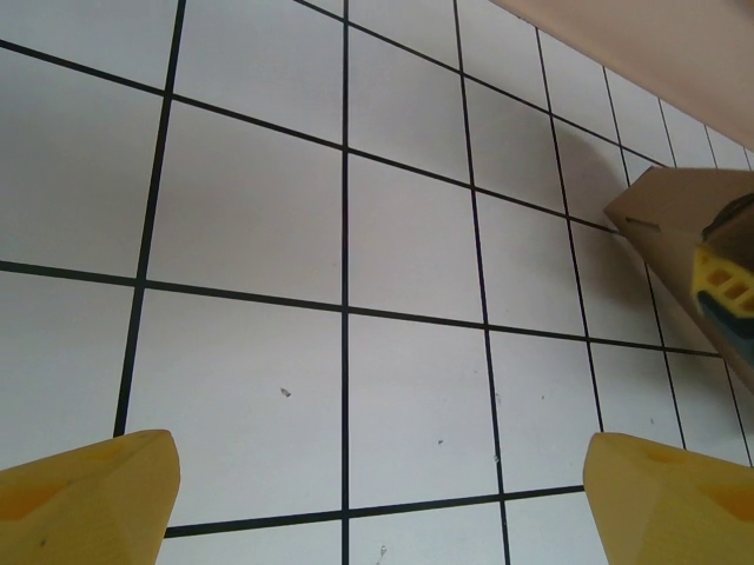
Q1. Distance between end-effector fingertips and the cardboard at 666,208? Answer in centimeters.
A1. ~33 centimeters

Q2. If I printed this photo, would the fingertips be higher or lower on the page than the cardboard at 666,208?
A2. lower

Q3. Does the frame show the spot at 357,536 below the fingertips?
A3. yes

